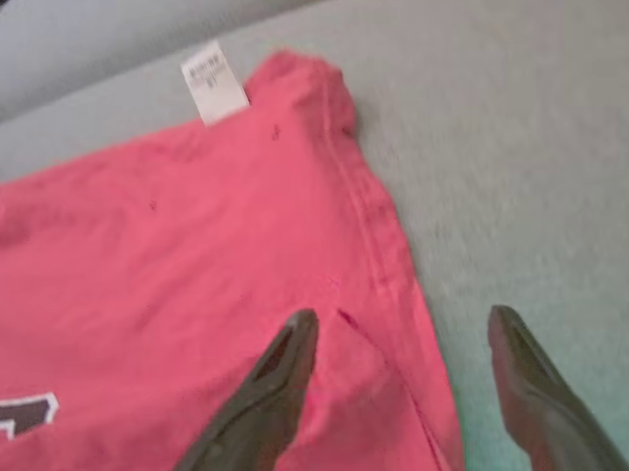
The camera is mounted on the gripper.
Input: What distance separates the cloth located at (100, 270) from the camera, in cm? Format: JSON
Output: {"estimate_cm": 21.8}
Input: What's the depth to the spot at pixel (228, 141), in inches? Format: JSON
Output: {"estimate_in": 9.2}
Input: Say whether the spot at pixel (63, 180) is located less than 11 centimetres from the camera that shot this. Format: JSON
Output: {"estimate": false}
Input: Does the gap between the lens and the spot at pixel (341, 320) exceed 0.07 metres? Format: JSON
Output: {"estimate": true}
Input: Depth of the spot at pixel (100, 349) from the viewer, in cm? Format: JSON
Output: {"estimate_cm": 18.9}
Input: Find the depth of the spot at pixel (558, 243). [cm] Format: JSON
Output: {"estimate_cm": 14.7}
